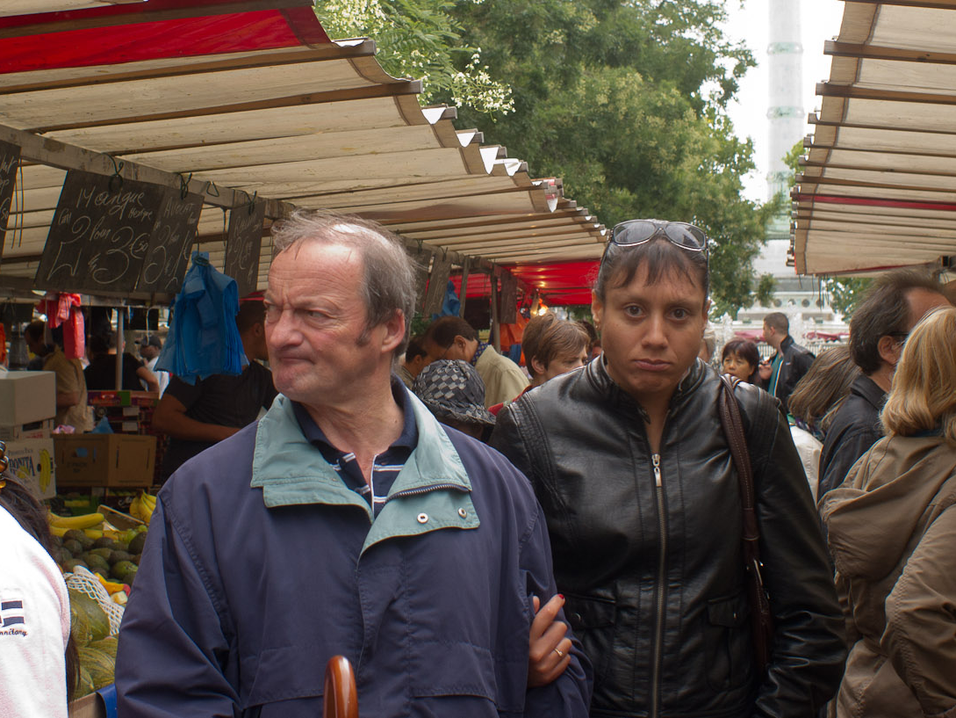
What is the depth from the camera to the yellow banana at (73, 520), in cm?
658.6
